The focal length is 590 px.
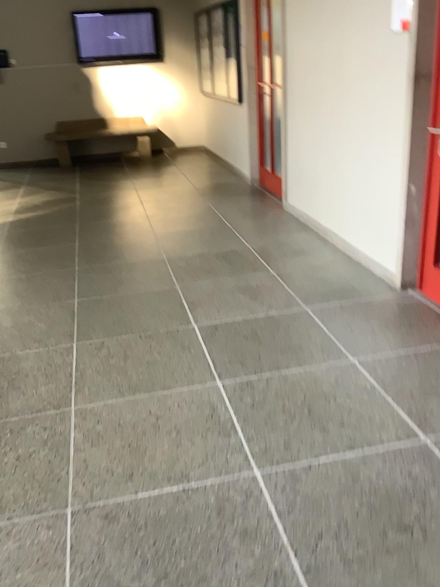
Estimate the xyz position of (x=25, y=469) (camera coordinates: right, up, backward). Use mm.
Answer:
(-770, -694, -2324)

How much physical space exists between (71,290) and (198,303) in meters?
0.98

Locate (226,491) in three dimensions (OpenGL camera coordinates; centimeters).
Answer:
(2, -72, -214)

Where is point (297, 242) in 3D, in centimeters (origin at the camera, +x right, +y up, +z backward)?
(64, 41, -481)

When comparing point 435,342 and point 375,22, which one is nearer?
point 435,342

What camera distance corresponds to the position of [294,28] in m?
5.01

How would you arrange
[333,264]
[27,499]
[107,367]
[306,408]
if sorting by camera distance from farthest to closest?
[333,264] → [107,367] → [306,408] → [27,499]

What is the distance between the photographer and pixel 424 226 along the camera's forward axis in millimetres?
3516

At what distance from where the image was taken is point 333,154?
4.54 meters

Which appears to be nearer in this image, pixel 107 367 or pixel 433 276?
pixel 107 367

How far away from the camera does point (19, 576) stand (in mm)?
1835

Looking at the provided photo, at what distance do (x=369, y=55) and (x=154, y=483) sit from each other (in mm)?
2949

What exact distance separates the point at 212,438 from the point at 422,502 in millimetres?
845

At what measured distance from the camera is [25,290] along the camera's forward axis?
4177 mm

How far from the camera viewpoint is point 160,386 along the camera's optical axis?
2.85 metres

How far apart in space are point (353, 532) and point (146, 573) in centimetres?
68

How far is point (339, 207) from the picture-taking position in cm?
456

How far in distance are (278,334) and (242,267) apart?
1123 millimetres

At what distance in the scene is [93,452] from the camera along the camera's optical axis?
7.84 feet

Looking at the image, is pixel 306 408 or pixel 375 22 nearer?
pixel 306 408

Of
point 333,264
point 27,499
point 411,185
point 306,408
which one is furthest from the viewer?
point 333,264

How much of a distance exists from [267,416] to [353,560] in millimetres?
826

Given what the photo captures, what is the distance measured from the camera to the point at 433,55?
3.18 m
